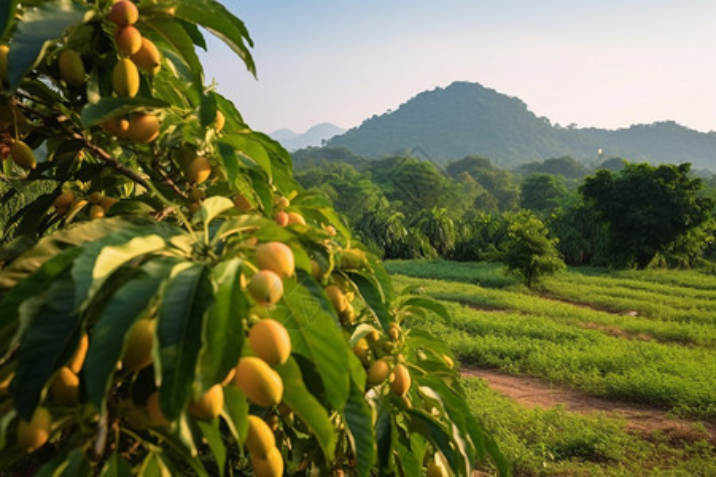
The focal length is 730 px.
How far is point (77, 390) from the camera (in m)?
0.93
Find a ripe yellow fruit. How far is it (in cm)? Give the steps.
Location: (139, 345)
Edges: (131, 371), (147, 318)
Apparent span = √((147 − 131)² + (371 − 318)²) = 55 px
Actual span ≈ 6.6 cm
Depth = focal length × actual span / apparent span = 730 × 6.6 / 55 = 87.6 cm
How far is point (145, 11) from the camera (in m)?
1.16
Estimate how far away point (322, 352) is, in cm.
99.5
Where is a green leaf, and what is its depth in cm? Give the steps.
Location: (182, 334)
Edges: (169, 418), (191, 266)
Apparent span = √((191 − 169)² + (418 − 266)²) = 154 px
Actual span ≈ 17.6 cm
Depth = focal length × actual span / apparent span = 730 × 17.6 / 154 = 83.4 cm
